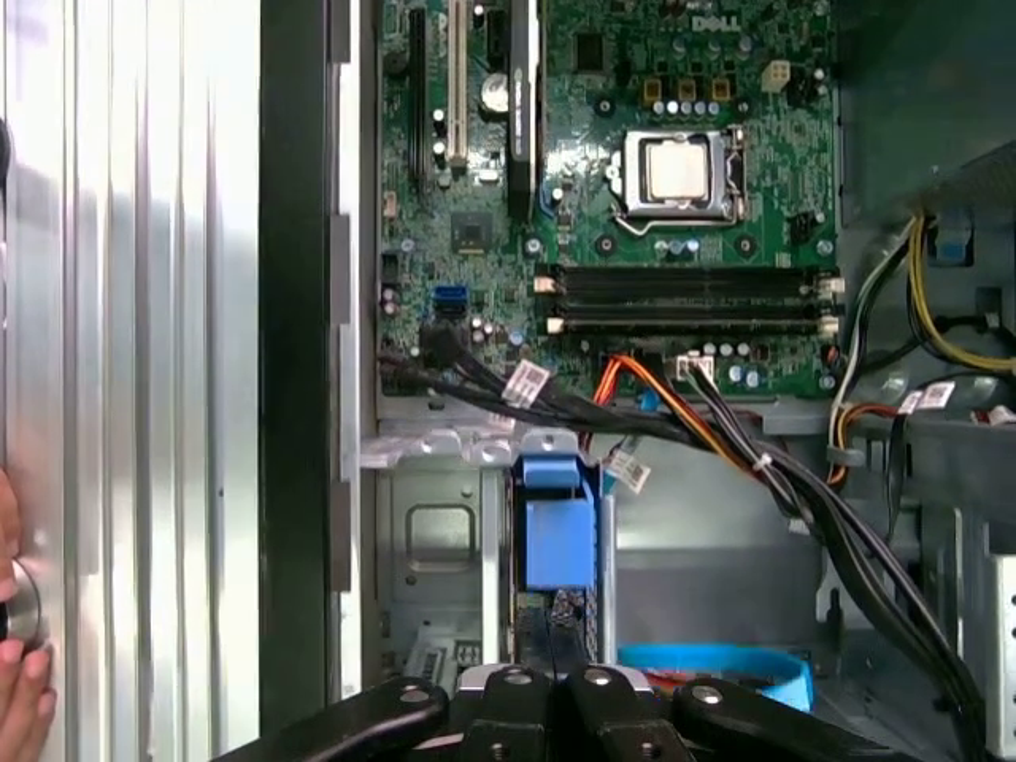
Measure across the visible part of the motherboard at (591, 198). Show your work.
True span ≈ 24.3 cm
Opposite edges: (381, 198), (835, 198)
Apparent span = 835 - 381 = 454 px
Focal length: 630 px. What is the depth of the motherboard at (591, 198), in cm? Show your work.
Distance = focal length × true span / apparent span = 630 × 24.3 / 454 = 33.7 cm
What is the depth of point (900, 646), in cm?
22.7
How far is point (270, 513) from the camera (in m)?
0.171
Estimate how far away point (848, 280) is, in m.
0.344
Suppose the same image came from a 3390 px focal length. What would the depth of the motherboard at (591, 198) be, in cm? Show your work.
Distance = focal length × true span / apparent span = 3390 × 24.3 / 454 = 181.4 cm
